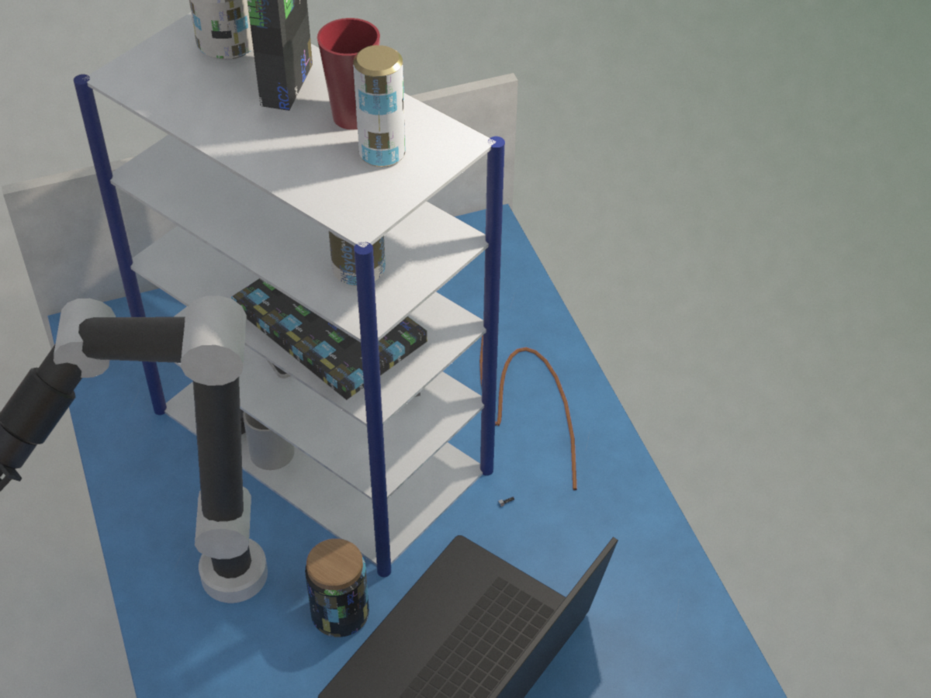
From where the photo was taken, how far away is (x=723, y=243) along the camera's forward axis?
3.567 meters

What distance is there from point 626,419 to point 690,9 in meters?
2.359

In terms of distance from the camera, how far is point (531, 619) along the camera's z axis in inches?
76.33

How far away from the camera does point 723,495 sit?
10.017ft

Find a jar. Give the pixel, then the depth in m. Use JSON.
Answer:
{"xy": [337, 588], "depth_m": 1.842}

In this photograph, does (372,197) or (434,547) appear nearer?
(372,197)

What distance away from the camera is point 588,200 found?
12.041ft

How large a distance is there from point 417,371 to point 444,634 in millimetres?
367

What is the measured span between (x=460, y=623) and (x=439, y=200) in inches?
32.02

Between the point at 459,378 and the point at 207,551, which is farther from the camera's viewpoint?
the point at 459,378

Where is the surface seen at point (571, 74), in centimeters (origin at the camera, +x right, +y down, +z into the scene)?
(29.6, -76.9, 402.0)

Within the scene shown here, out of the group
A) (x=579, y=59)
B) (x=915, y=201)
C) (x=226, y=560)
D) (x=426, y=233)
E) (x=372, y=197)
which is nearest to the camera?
(x=372, y=197)

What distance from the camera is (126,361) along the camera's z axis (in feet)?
7.410

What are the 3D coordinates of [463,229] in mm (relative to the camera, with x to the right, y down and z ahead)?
(-2, -148, 1781)

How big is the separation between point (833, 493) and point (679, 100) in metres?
1.344

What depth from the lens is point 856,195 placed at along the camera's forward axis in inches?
145.30

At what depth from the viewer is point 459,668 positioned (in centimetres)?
188.8

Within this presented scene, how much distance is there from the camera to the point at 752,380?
128.69 inches
